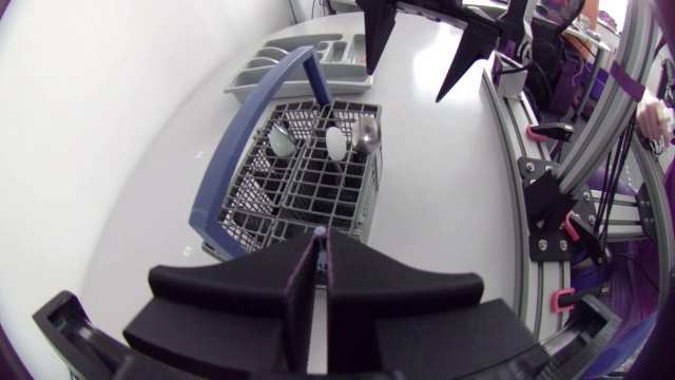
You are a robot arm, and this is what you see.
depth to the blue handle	5.5 in.
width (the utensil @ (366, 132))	1.0 in.
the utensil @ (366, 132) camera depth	8.4 in.
